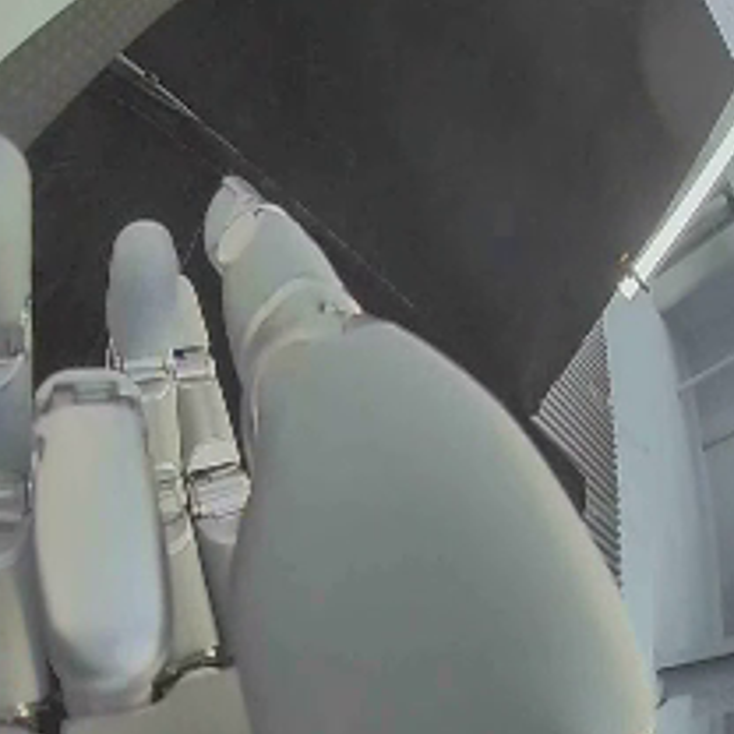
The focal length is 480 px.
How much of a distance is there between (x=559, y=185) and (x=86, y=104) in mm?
982

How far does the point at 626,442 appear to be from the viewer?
194.1 cm

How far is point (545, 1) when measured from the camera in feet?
2.678

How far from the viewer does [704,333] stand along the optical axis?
2.700 meters

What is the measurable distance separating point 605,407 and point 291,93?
1.655 m

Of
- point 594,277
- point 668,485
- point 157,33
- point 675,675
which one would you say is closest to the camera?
point 157,33

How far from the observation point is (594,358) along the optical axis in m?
1.975

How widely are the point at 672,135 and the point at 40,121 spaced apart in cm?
117.7

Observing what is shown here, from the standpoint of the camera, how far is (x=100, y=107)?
785 mm

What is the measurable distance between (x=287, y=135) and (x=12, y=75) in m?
0.769

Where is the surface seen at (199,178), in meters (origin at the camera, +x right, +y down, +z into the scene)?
(-0.333, -0.308, 0.889)

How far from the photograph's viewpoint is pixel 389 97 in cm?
88.5

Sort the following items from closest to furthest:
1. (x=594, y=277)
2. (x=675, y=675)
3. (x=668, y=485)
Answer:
(x=594, y=277), (x=675, y=675), (x=668, y=485)

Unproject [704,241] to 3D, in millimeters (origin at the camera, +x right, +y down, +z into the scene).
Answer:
(2246, -659, 2705)

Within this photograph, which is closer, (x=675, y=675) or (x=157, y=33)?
(x=157, y=33)

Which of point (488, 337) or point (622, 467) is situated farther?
point (622, 467)

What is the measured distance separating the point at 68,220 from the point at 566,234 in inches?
39.80

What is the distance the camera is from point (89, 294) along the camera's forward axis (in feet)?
2.278

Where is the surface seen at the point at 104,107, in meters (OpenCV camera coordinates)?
(-0.508, -0.417, 0.790)

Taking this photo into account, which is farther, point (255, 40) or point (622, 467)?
point (622, 467)

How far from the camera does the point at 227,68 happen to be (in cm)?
83.9

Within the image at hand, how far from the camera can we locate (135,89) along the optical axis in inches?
32.15

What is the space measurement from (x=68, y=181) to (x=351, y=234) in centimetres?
56.8
